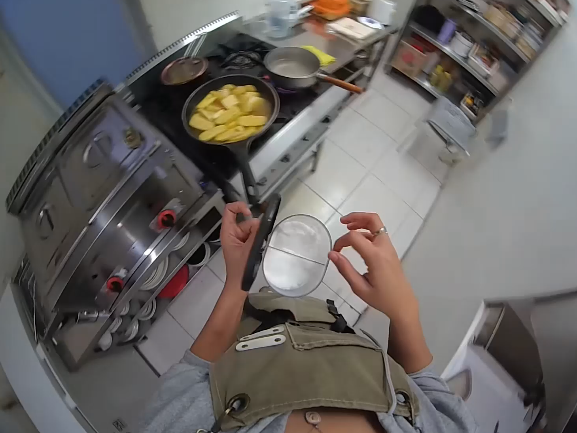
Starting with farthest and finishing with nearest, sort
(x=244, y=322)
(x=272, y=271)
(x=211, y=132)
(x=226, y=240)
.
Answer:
(x=211, y=132), (x=244, y=322), (x=272, y=271), (x=226, y=240)

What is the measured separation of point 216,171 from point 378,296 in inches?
24.87

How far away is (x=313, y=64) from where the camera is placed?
29.45 inches

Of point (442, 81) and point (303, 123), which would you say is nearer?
point (303, 123)

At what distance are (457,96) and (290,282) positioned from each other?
8.515 feet

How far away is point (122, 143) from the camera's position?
46.6cm

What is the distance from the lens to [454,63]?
1.446m

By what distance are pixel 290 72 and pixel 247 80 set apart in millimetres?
155

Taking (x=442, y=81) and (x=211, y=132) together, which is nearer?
(x=211, y=132)

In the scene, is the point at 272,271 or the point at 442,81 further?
the point at 442,81

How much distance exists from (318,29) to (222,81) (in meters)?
0.942

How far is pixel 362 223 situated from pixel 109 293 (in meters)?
0.725

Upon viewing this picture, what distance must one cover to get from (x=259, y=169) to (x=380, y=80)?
185.4 centimetres

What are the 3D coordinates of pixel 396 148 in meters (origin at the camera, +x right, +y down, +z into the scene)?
(0.843, -0.532, 1.701)

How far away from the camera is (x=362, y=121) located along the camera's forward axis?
1.754 meters

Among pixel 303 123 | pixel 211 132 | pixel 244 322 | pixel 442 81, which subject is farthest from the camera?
pixel 442 81

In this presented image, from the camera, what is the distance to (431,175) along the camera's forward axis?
1.666 meters

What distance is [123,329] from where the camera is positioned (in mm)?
879

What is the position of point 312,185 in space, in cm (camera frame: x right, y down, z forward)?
(15.6, -20.4, 157.8)

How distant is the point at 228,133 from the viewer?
0.655 metres

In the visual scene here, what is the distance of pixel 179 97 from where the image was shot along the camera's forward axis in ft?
2.595

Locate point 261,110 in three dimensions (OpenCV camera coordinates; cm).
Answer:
(-8.3, -32.5, 69.3)

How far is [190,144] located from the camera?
0.748 meters
